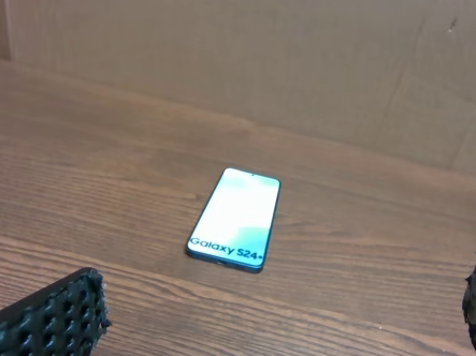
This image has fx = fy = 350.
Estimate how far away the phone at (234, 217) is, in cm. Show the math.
Real size: about 7.2 cm
Edges: (203, 210), (271, 227)
Size in pixels = sqrt((271 - 203)^2 + (227 - 210)^2) = 70 px
Distance from the camera = focal length * real size / size in pixels = 350 * 7.2 / 70 = 36.0 cm
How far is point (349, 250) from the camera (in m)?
0.374
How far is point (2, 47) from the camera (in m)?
0.587
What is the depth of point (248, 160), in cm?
49.3
